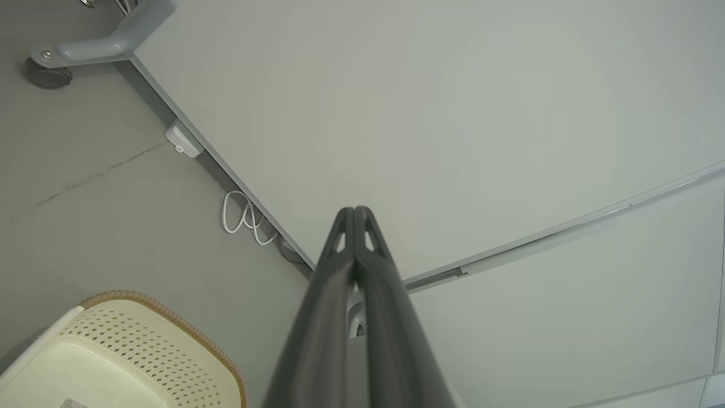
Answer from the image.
Operator: Assess if the spot at 574,344 is at a larger distance from the camera than the spot at 587,101.
Robot: Yes
Operator: how far is the spot at 587,101 from the spot at 574,344 in real life
Report lengths in mm. Just the number.
Robot: 960
Operator: What's the depth of the spot at 96,28 in this frame? Report lengths in mm. Just the number.
Robot: 639
Operator: Which is at a greater distance from the camera, the spot at 648,77 or the spot at 542,227?
Robot: spot at 542,227
Operator: how far between the spot at 648,77 and the spot at 542,227
Report lengths in mm. Just the number.
Robot: 431
